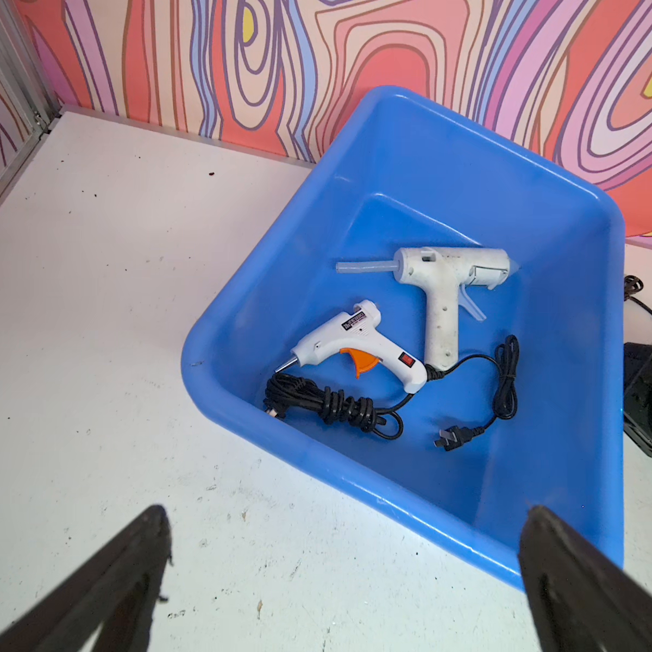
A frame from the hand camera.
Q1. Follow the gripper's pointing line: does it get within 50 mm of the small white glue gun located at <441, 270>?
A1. no

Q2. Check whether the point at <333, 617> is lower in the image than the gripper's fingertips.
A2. yes

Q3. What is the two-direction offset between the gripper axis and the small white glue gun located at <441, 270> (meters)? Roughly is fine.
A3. right 0.11 m, then down 0.05 m

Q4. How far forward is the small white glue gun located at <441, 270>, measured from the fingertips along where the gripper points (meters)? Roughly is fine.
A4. 0.34 m

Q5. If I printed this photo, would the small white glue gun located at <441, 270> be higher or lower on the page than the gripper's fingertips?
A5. higher

